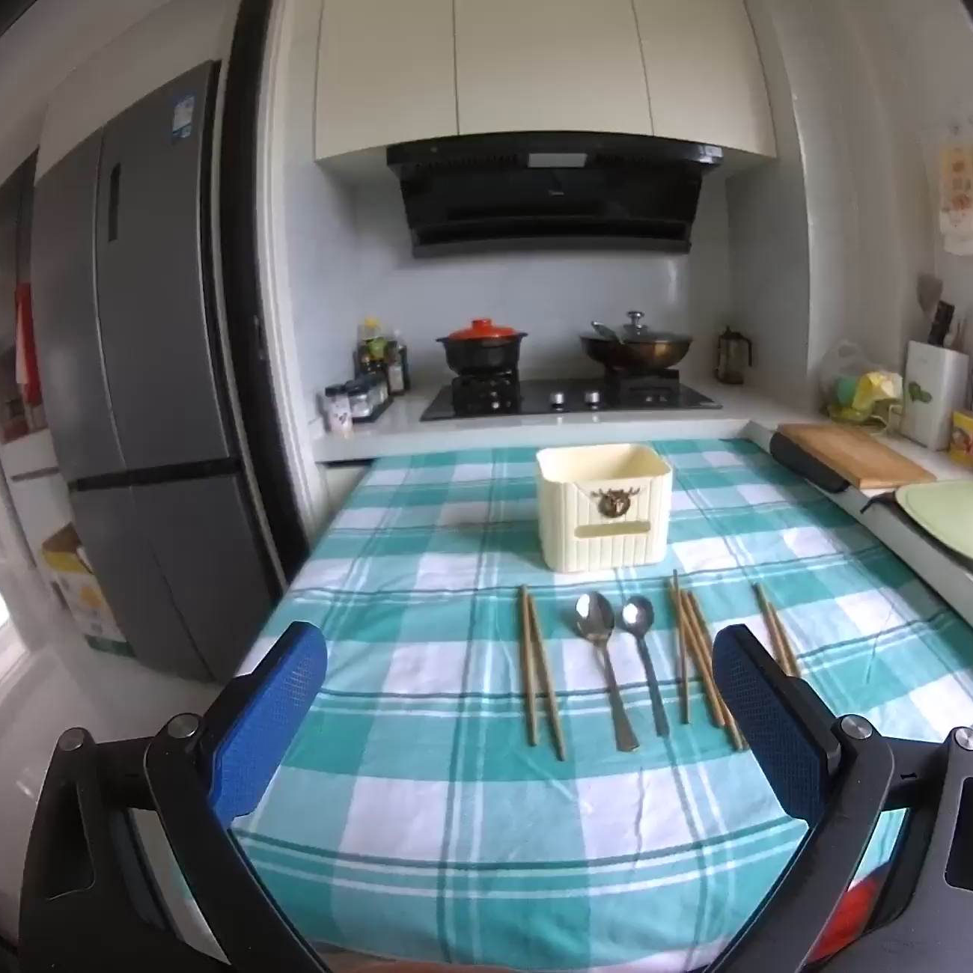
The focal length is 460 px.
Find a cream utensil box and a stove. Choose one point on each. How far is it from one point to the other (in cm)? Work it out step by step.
Cream utensil box: at (601, 498), depth ≈ 54.2 cm
Stove: at (501, 393), depth ≈ 121.4 cm
Gap across the image ≈ 30.9 cm
Depth gap = 121.4 - 54.2 = 67.2 cm
Straight-line distance = √(gap across the image² + depth gap²) = √(30.9² + 67.2²) = 74.0 cm
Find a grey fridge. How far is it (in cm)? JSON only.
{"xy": [144, 420], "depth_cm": 90.3}
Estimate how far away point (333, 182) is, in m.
1.042
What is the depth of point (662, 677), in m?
0.406
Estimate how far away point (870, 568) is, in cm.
51.2
